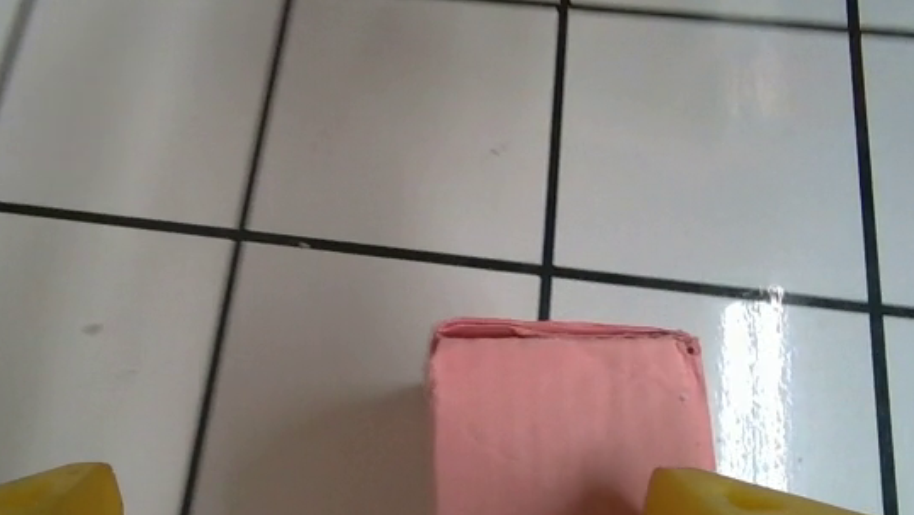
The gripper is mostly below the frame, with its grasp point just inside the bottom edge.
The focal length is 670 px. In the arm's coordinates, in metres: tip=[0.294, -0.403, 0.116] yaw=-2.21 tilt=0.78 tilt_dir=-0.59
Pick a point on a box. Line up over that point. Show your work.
Box: at (563, 498)
Going straight down, the gripper lands at: (396, 489)
Offset right in the image ≈ 0.026 m
Offset up in the image ≈ 0.000 m
Image right, in the arm's axes = (cos(yaw), sin(yaw)) = (cos(-2.21), sin(-2.21)) = (-0.597, -0.803)
Image up, in the arm's axes = (-sin(yaw), cos(yaw)) = (0.803, -0.597)
Move = offset right · image right + offset up · image up = 0.026 · (-0.597, -0.803) + 0.000 · (0.803, -0.597) = (-0.016, -0.021) m
Goal = tip + move = (0.294, -0.403) + (-0.016, -0.021) = (0.278, -0.424) m
Distance to move = √((-0.016)² + (-0.021)²) = 0.026 m
Lined up already (within 0.02 m)? 0.026 ≥ 0.02, so no
